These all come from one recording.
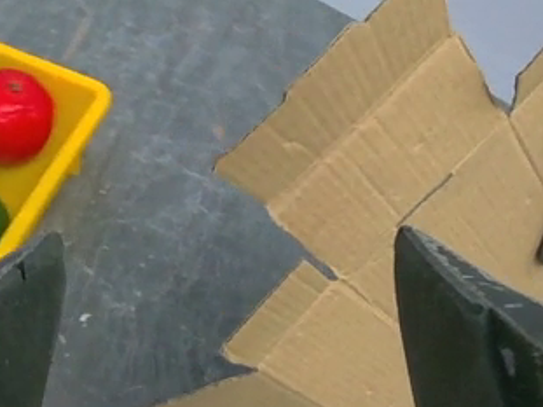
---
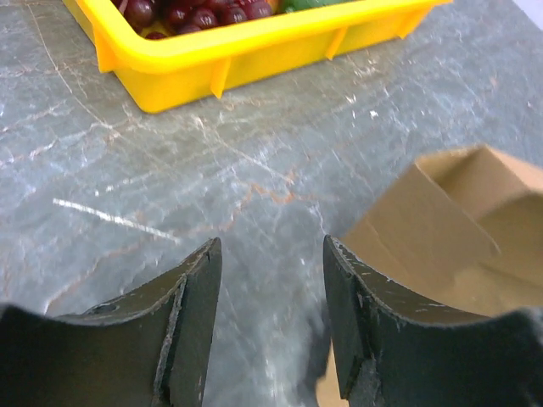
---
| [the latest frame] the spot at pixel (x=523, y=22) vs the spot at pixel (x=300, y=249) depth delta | 34.4 centimeters |
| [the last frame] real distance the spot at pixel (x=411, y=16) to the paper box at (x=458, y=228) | 28.9 centimeters |
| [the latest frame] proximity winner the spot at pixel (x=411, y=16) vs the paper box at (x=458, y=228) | the paper box at (x=458, y=228) |
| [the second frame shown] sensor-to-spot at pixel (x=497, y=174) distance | 15.0 centimeters |
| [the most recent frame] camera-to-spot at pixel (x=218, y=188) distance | 21.3 centimeters |
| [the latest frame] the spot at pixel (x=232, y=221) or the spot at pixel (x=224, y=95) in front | the spot at pixel (x=232, y=221) |
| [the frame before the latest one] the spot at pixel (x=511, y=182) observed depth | 28.9 centimeters |
